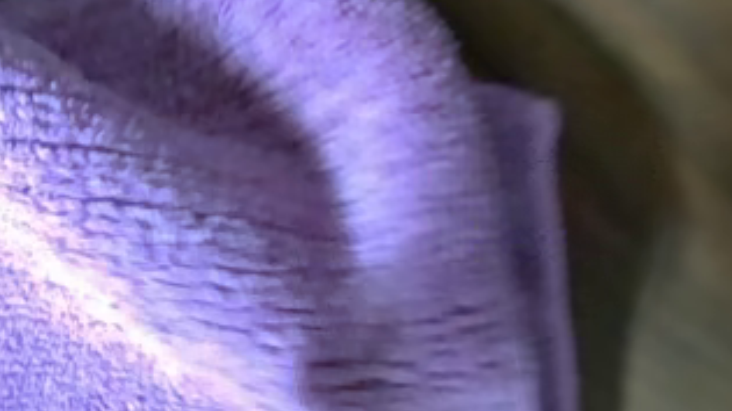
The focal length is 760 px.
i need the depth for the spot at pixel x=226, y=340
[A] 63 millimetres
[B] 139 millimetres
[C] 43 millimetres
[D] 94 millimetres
B

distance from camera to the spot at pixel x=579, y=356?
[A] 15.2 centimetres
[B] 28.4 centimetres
A

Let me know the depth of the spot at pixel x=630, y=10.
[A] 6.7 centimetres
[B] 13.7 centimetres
B

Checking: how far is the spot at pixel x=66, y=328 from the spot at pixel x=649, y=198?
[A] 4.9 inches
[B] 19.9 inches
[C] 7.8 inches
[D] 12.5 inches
A

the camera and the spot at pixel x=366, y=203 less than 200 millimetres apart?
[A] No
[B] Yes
B

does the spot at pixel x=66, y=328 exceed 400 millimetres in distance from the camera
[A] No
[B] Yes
A

